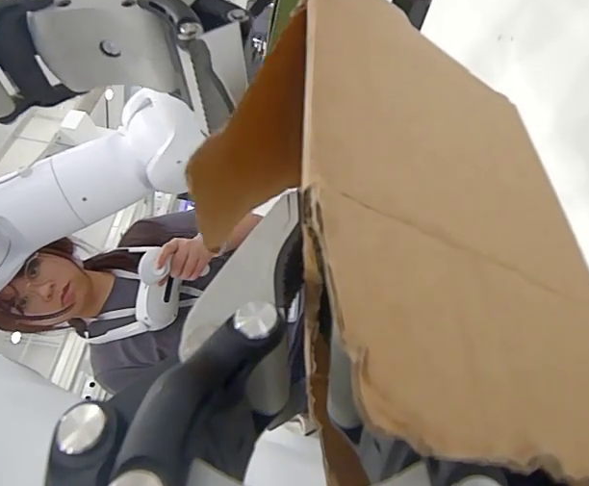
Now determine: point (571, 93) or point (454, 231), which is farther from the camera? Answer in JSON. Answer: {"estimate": "point (571, 93)"}
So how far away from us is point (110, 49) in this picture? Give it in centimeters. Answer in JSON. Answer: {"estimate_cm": 17.9}
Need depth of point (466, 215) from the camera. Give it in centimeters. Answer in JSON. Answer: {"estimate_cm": 9.7}
